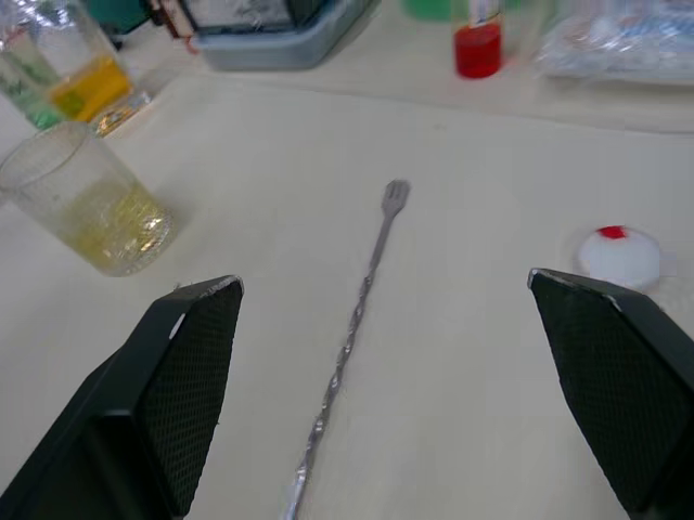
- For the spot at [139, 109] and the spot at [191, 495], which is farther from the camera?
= spot at [139, 109]
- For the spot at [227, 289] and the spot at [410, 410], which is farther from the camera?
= spot at [410, 410]
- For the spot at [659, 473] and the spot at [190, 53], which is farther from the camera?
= spot at [190, 53]
